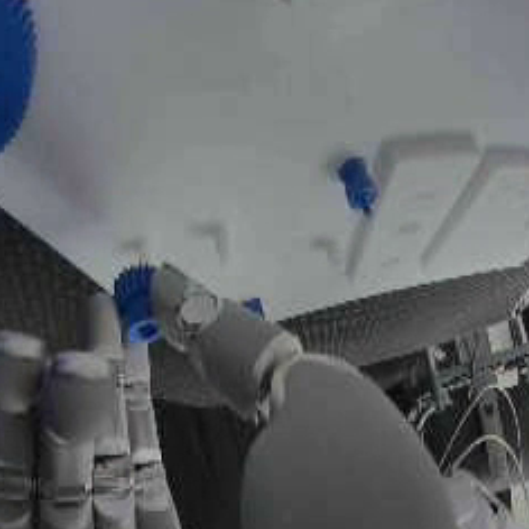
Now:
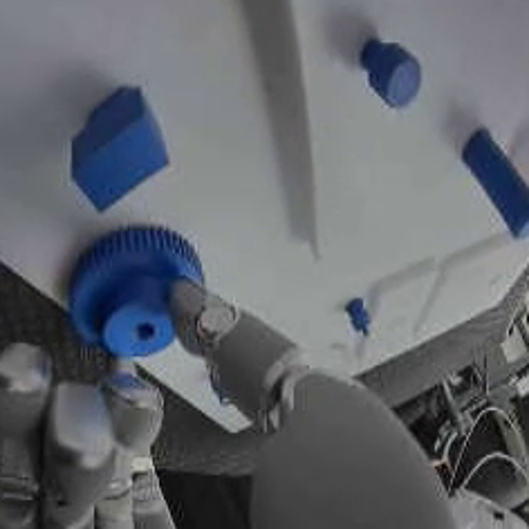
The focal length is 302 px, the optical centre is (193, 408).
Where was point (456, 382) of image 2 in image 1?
[438, 355]
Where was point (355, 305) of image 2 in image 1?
[355, 170]
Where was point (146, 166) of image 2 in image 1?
moved
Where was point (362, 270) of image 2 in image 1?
[370, 101]
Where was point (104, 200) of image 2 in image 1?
moved
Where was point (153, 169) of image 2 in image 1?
moved
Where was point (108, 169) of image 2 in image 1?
moved
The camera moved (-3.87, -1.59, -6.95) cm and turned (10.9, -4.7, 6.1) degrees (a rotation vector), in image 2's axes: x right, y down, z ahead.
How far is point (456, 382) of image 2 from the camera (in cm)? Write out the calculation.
Match in image 1: (438, 355)
Lens distortion: too large to triangulate
Estimated depth: about 124.4 cm
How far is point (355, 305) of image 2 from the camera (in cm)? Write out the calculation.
Match in image 1: (355, 170)
Lens distortion: too large to triangulate
Estimated depth: about 18.6 cm
